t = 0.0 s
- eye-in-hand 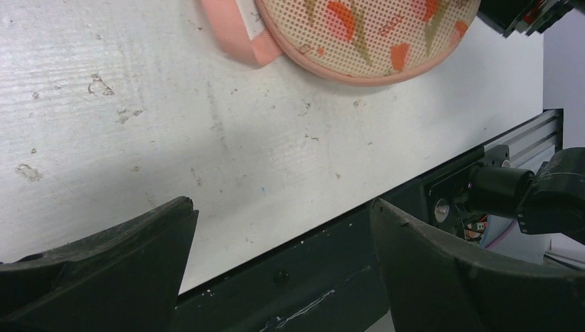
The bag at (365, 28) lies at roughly 22.1 cm from the camera.
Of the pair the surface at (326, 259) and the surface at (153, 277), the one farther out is the surface at (326, 259).
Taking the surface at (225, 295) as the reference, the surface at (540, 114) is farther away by 28.7 cm.
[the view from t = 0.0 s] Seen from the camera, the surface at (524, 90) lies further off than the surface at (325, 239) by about 18.4 cm.
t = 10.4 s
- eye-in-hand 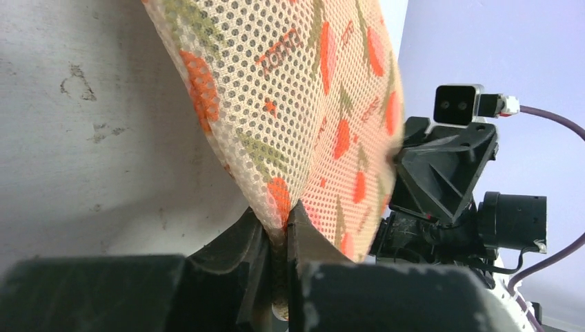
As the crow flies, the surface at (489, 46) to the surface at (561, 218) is 37.3 cm.
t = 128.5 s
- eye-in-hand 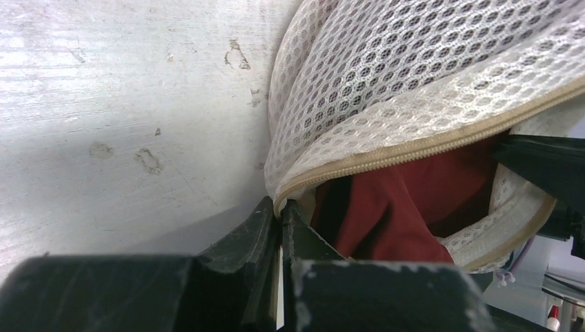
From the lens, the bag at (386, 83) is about 9.7 cm away.
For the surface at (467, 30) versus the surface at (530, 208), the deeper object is the surface at (530, 208).
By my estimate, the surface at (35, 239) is 9.7 cm from the camera.
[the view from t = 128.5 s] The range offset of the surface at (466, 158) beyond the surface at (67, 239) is 4.7 cm.
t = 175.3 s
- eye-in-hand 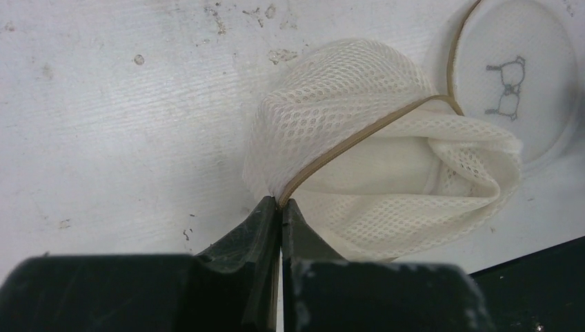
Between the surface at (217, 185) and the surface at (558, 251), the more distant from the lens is the surface at (558, 251).
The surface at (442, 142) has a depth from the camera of 23.8 cm.
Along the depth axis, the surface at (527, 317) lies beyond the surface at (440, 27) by 5.5 cm.
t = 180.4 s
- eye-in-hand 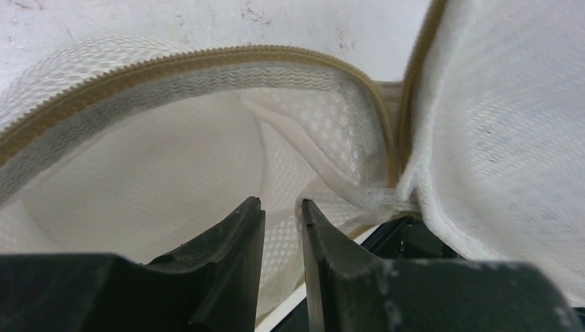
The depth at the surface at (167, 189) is 21.6 cm.
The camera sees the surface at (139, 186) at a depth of 20.5 cm.
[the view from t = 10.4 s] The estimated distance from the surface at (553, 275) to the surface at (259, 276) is 87.0 cm.
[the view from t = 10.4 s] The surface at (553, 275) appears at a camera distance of 67.0 cm.
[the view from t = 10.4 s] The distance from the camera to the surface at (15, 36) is 9.5 cm.
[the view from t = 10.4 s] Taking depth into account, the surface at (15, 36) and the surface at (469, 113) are 34.8 cm apart.
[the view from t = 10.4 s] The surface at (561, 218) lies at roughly 59.0 cm from the camera.
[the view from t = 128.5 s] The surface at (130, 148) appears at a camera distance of 11.2 cm.
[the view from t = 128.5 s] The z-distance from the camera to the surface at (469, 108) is 8.6 cm.
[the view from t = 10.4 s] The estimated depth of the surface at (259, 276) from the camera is 8.0 cm.
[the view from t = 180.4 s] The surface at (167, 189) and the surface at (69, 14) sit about 12.3 cm from each other.
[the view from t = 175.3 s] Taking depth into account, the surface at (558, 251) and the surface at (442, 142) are 19.8 cm apart.
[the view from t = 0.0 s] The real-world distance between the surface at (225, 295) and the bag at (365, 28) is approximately 22.9 cm.
